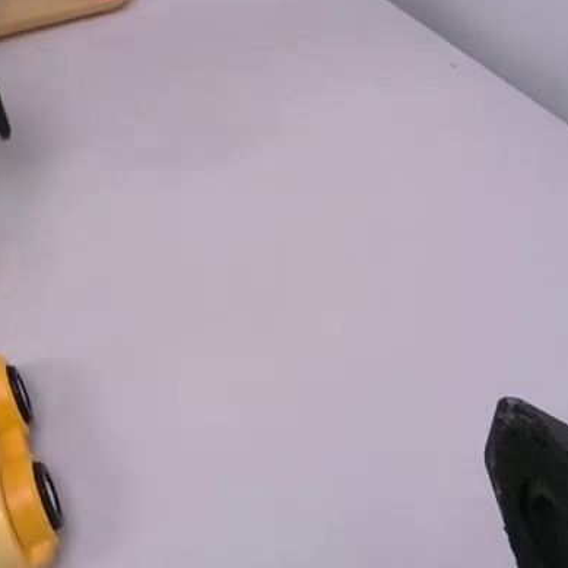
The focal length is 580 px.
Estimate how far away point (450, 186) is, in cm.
35.9
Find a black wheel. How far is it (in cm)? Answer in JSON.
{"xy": [44, 481], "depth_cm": 22.3}
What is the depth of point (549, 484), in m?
0.077
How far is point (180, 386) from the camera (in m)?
0.272
